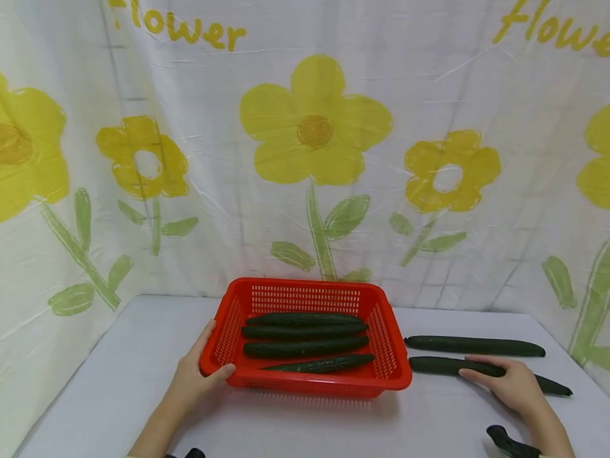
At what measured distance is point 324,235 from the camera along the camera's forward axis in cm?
68.5

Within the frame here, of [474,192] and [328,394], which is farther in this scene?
[474,192]

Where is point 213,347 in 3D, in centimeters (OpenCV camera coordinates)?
(-16.2, 23.2, 51.6)

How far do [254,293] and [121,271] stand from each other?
0.320m

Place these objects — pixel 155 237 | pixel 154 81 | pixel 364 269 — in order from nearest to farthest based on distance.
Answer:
pixel 154 81
pixel 155 237
pixel 364 269

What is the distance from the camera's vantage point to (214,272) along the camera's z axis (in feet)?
2.385

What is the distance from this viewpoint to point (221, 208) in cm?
62.6

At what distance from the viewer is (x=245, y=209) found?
0.631m

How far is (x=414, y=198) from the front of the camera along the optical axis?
627 millimetres

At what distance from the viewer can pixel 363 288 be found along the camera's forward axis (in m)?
0.678

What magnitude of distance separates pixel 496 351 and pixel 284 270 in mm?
487

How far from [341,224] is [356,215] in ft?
0.128

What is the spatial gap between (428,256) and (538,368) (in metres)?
0.309

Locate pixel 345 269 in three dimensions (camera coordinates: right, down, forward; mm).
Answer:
(93, 106, 721)

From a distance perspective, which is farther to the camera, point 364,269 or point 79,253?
point 364,269

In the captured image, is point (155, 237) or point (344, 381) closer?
point (344, 381)

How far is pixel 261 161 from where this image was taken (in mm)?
571

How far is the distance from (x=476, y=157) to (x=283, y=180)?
1.184ft

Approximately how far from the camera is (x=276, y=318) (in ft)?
2.237

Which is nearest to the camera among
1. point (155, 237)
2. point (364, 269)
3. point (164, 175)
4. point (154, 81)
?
point (154, 81)

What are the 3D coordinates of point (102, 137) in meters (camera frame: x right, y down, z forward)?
(-0.374, -0.188, 0.527)

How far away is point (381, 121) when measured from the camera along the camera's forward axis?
54.0 cm

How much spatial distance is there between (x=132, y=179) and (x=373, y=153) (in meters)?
0.472
